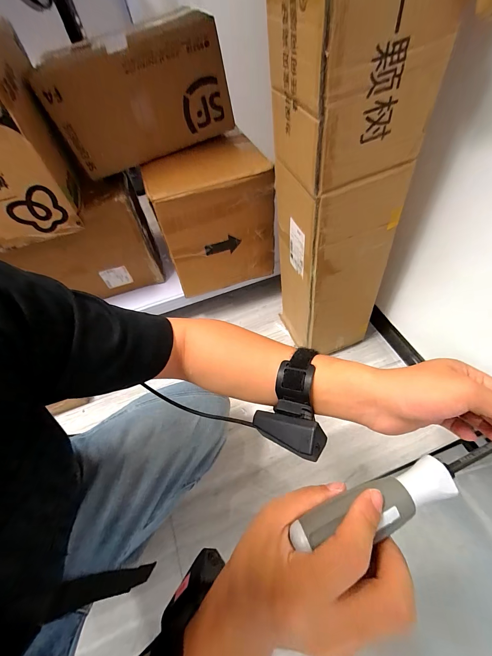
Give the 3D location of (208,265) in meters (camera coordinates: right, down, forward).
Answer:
(-0.109, -0.182, 0.821)

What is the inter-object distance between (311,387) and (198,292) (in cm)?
65.2

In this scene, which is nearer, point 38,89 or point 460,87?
point 460,87

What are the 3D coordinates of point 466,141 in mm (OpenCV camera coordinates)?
(405, -342, 514)

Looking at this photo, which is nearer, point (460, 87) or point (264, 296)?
point (460, 87)

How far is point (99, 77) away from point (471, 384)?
894mm

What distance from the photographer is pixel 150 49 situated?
58.2 centimetres

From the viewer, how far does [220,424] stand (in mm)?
584

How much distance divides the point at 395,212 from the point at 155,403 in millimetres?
594

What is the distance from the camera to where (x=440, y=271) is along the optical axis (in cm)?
70.7

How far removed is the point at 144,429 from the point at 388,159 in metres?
0.612

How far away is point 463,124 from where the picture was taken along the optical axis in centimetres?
49.4

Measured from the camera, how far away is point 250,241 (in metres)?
0.800

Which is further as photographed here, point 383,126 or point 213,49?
point 213,49

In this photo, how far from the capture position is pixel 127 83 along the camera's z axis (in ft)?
2.018

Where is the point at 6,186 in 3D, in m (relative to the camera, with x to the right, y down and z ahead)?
(-0.468, -0.276, 0.548)

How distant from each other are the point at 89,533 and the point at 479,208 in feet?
2.941

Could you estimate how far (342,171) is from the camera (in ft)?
1.483

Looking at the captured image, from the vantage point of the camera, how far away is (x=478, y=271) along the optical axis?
25.08 inches

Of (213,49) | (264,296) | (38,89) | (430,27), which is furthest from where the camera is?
(264,296)

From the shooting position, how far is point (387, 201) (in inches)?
20.41

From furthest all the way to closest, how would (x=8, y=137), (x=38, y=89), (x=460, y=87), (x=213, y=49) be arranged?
(x=213, y=49) → (x=38, y=89) → (x=8, y=137) → (x=460, y=87)

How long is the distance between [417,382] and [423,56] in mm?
423
